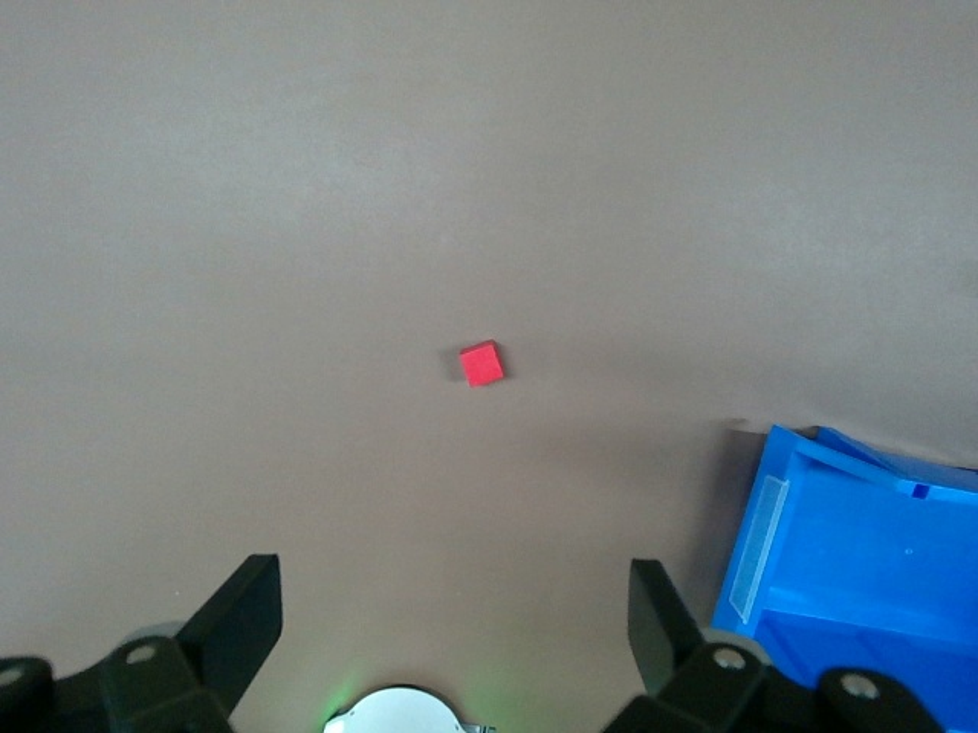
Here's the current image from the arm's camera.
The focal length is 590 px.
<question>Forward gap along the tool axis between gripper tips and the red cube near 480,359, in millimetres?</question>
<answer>Approximately 438 mm.</answer>
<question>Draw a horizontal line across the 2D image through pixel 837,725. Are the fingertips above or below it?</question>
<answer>In the 2D image, the fingertips are above pixel 837,725.</answer>
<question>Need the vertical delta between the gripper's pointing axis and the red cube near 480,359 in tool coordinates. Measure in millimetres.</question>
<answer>38 mm up relative to the gripper axis.</answer>
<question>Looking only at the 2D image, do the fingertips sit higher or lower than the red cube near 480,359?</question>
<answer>In the 2D image, the fingertips appear lower than the red cube near 480,359.</answer>
